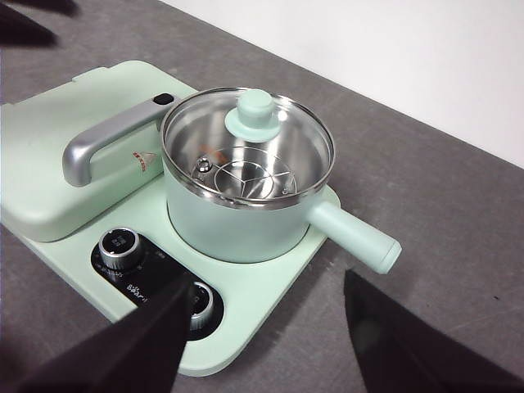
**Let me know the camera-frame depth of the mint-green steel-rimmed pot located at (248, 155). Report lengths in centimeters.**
The camera is 38.7 cm from the mint-green steel-rimmed pot located at (248, 155).

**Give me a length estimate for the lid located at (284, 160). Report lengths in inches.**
Maybe 6.0 in.

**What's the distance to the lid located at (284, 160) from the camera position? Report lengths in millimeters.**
Roughly 382 mm from the viewpoint.

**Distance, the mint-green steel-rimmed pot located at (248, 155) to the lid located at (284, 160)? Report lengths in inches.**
Looks like 1.5 in.

